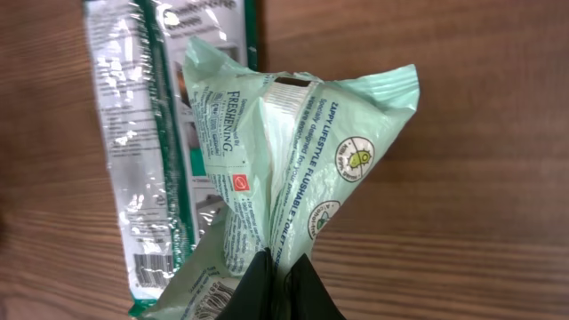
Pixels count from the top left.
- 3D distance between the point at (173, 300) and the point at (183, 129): 4.7 inches
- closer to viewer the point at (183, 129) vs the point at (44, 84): the point at (183, 129)
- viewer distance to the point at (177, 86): 7.6 inches
